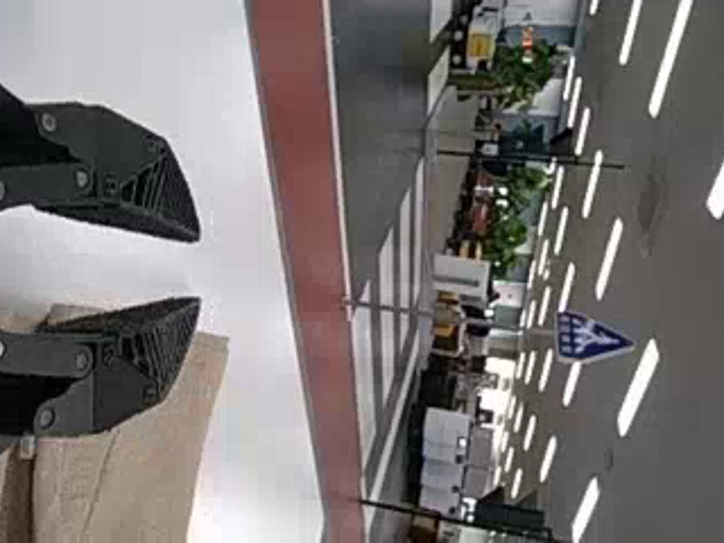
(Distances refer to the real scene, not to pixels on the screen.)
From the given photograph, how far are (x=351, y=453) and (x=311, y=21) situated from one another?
12.545 feet

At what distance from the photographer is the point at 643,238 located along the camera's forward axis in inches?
221.12

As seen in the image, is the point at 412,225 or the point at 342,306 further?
the point at 412,225

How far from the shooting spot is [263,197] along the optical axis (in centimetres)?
49.0

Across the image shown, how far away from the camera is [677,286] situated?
4.474 m

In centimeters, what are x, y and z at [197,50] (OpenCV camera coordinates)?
(-12.1, -16.3, 35.9)

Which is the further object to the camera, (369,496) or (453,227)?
(453,227)

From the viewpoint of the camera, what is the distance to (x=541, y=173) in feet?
42.808

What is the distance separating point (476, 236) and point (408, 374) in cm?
444.2

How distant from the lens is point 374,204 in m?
4.434

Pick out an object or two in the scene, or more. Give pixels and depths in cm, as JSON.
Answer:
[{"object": "blue triangle sign", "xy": [593, 338], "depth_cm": 319.9}]

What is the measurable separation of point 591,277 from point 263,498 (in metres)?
8.242

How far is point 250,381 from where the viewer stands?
0.522 metres

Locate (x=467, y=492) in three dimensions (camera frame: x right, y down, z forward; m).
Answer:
(2.052, 4.307, 9.528)

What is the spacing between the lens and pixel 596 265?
7851 millimetres

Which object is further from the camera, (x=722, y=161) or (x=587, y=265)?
(x=587, y=265)

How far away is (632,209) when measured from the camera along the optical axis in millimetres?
6165

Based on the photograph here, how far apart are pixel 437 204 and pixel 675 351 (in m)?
4.665
